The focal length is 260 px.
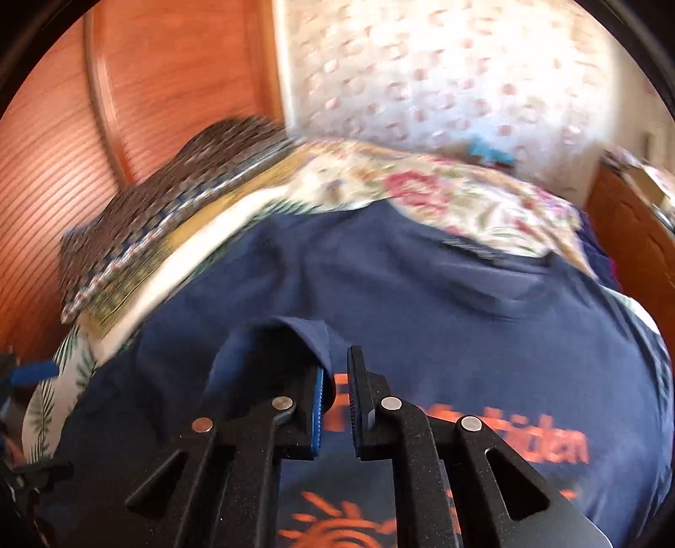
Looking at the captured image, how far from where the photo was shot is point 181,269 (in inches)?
7.38

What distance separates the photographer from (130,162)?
49.7 centimetres

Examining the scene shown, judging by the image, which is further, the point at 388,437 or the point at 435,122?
the point at 435,122

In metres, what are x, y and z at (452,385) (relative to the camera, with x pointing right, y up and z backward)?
(0.062, -0.052, -0.124)

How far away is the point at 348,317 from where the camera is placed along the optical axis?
0.158 meters

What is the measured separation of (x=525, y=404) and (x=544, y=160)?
6.329 feet

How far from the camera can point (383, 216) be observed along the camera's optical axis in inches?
8.67

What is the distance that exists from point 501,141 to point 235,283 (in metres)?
1.873

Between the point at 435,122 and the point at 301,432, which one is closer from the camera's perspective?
the point at 301,432

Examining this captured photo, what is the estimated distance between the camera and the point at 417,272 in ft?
0.583

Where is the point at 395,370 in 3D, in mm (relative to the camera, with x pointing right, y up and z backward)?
(32, -44, -133)

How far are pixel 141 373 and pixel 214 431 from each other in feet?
0.370

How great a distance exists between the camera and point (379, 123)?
61.79 inches

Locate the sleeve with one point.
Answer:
[269,345]

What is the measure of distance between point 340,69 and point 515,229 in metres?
1.605

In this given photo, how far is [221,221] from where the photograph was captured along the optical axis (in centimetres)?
21.5

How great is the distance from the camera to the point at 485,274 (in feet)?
0.569

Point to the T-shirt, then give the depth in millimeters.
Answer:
(422, 296), 165 millimeters

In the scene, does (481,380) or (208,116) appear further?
(208,116)
